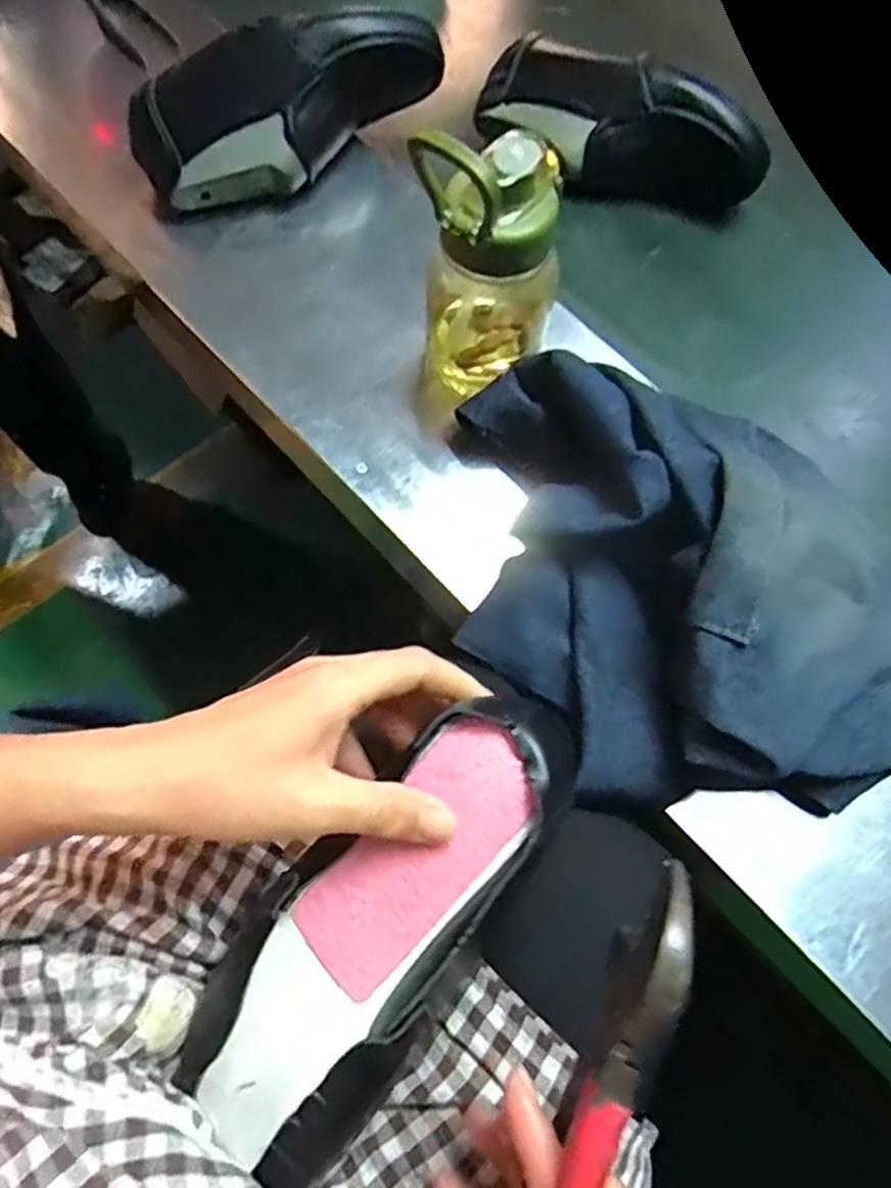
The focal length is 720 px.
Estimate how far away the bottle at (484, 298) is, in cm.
47.4
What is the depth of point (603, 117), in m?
0.631
